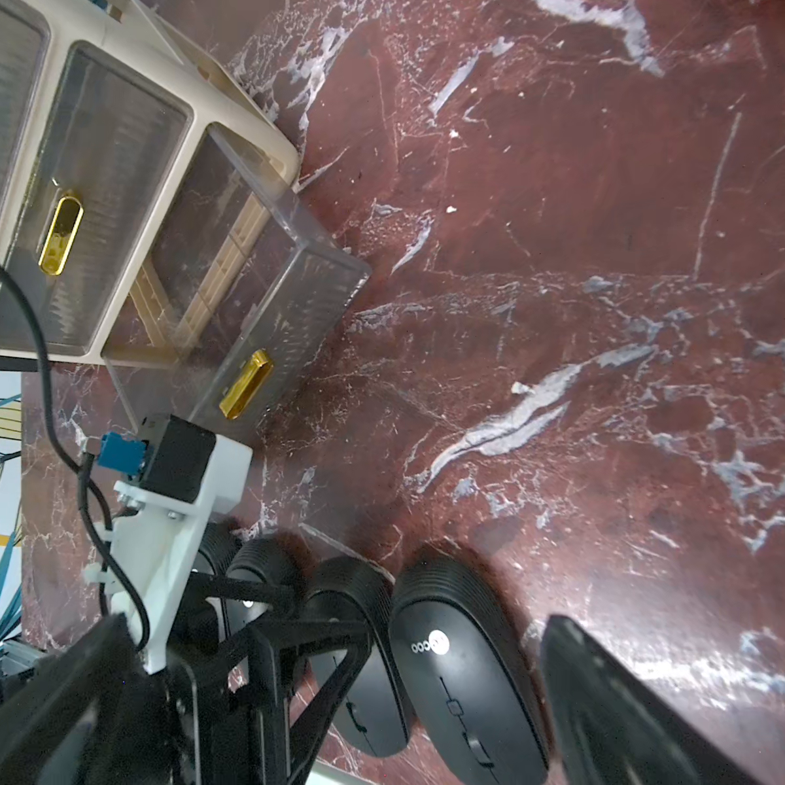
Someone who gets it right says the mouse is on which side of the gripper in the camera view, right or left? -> right
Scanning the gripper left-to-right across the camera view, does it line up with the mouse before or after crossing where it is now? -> after
